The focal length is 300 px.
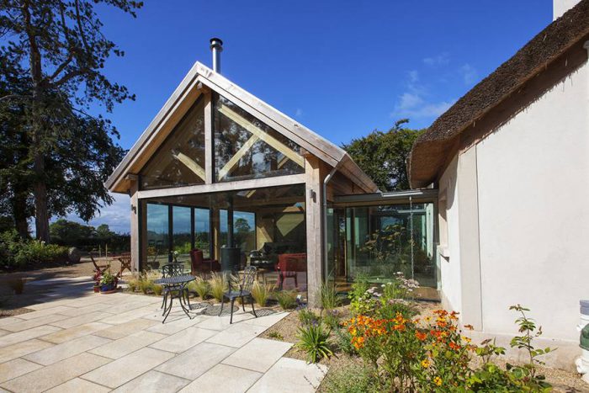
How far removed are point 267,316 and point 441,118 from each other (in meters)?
4.84

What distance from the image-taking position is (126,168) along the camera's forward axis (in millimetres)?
9070

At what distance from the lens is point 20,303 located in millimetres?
7723

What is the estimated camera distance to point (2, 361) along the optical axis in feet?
13.9

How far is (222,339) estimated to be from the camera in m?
4.90

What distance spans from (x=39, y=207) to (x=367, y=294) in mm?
22150

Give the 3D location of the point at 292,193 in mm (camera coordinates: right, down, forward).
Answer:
(-51, -82, 7180)

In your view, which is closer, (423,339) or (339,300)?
(423,339)

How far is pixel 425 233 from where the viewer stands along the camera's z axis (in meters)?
7.71

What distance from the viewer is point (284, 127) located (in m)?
6.70

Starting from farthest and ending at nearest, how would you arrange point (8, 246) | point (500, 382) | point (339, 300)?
1. point (8, 246)
2. point (339, 300)
3. point (500, 382)

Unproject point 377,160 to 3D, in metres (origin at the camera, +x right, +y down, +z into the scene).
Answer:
(6.67, -2.91, 23.81)

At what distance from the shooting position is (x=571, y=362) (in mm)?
3672

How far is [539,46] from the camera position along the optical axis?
370cm

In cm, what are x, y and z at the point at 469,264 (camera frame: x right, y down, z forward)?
(255, 99, 430)

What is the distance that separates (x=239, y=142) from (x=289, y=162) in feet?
5.53

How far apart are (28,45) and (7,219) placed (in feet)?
36.5

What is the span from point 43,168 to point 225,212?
17.7 metres

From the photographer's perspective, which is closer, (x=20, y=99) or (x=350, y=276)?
(x=350, y=276)

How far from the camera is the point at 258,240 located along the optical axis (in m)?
8.38

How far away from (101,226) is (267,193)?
3116 centimetres

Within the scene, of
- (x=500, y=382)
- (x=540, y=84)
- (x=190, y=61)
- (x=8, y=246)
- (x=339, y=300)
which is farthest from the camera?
(x=8, y=246)

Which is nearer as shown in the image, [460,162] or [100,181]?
[460,162]
